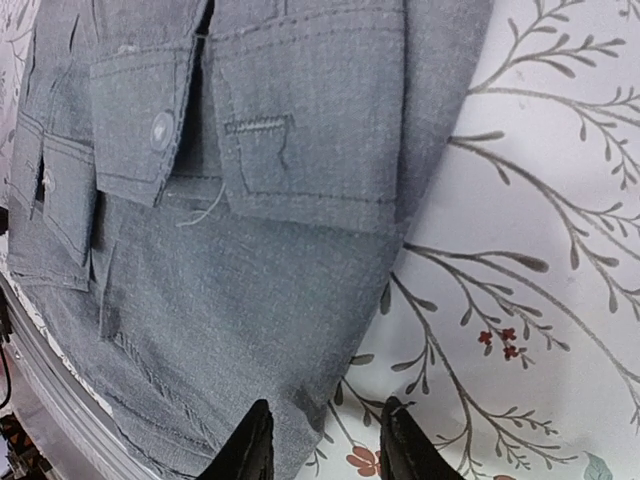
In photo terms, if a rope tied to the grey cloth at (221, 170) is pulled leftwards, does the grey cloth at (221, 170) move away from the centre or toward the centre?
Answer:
away from the centre
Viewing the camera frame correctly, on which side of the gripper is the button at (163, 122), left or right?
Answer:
left
